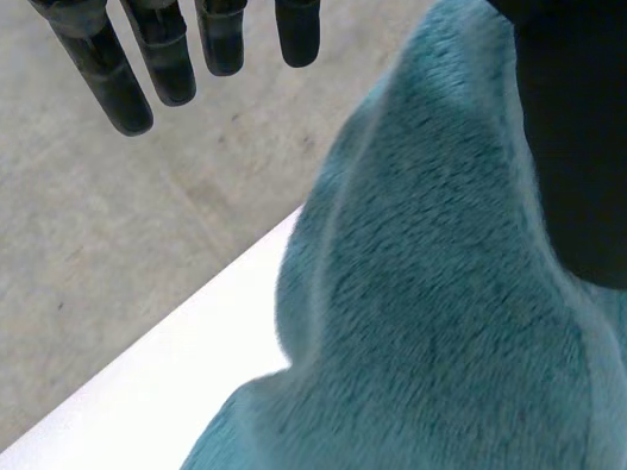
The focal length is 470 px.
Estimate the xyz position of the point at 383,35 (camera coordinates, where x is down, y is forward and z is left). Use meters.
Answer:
(-0.342, 0.794, -0.120)

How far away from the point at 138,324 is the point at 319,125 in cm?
40.4

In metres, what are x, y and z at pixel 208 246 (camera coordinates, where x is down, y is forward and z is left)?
(0.017, 0.680, 0.153)

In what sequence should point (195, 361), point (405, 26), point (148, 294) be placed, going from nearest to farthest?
point (195, 361) < point (148, 294) < point (405, 26)

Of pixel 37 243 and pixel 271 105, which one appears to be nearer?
pixel 37 243

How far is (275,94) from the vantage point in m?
0.714

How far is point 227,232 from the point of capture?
0.692 metres

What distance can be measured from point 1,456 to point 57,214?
0.303 meters

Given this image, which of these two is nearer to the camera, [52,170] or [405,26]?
[52,170]

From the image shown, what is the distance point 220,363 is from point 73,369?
0.242 metres

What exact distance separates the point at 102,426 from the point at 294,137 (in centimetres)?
47.1

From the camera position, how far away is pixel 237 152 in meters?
0.693

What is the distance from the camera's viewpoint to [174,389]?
507 millimetres

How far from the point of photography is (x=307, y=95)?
0.738 meters

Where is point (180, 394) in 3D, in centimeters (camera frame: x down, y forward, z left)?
(17.0, 49.5, 14.2)

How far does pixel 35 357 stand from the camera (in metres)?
0.589

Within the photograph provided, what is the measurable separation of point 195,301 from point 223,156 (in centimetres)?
21.3

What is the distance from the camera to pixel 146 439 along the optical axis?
46.1cm

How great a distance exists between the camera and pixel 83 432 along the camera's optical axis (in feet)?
1.706

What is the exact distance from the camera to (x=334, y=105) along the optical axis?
760 millimetres

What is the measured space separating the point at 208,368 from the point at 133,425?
0.096 m

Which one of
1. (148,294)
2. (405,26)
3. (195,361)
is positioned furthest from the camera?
(405,26)

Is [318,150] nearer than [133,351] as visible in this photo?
No
